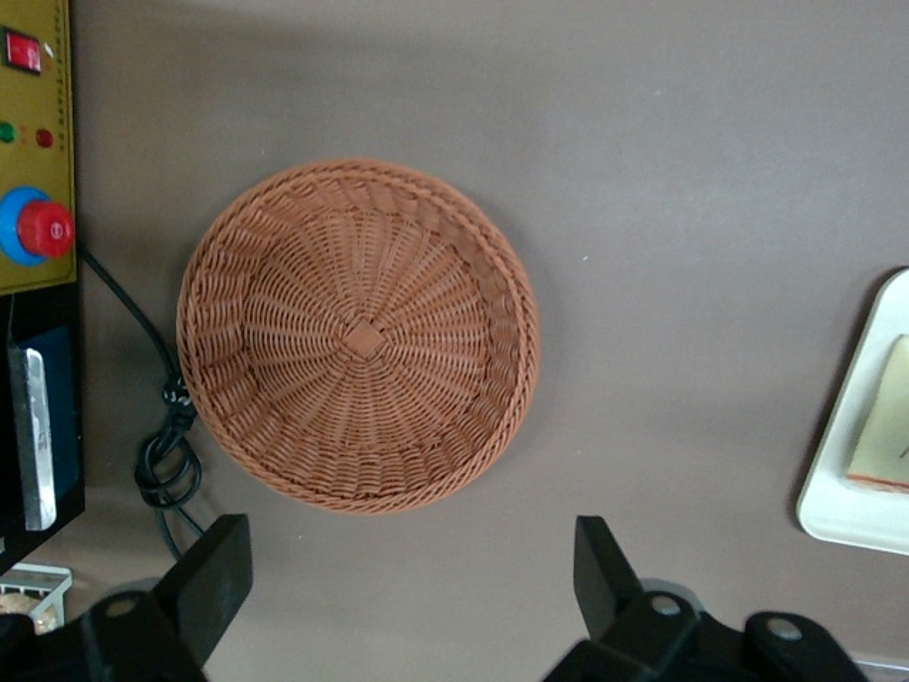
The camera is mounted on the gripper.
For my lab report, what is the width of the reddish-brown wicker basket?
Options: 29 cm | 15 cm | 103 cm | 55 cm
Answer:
29 cm
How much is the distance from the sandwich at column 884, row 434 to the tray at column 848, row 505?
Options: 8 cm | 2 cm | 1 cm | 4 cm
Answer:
8 cm
